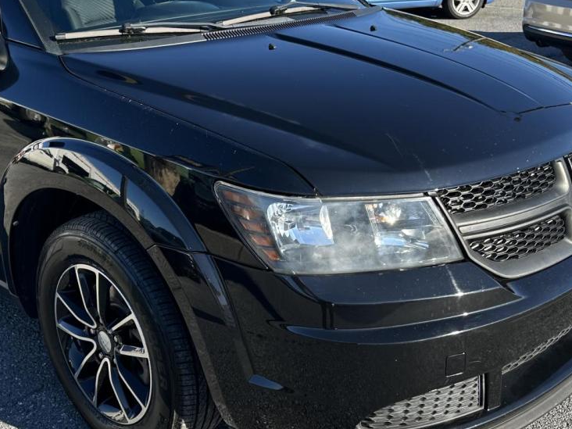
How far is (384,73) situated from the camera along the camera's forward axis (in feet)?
8.61

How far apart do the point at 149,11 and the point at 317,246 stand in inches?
54.6

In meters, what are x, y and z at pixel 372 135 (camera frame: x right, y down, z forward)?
(0.23, -0.21, 2.23)

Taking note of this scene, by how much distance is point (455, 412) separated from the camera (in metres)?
2.30

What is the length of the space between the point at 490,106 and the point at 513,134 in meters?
0.14

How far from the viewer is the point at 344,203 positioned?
208 cm

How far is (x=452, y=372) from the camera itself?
2163 mm

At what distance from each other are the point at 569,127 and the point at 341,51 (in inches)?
30.4

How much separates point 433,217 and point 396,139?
23 centimetres

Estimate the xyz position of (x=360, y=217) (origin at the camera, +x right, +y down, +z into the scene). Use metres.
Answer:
(0.18, 0.01, 2.10)

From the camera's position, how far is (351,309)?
205 centimetres

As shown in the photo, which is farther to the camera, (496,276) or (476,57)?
(476,57)

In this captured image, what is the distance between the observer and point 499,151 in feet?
7.48

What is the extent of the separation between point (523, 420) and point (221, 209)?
1026 mm

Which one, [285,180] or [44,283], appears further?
[44,283]

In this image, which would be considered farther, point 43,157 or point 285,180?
point 43,157

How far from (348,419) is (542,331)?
0.59 m

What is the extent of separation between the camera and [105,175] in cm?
235

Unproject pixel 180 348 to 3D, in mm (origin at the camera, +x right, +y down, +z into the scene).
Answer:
(-294, 372, 2314)

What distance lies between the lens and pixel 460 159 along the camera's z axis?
220cm

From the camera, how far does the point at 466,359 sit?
217cm
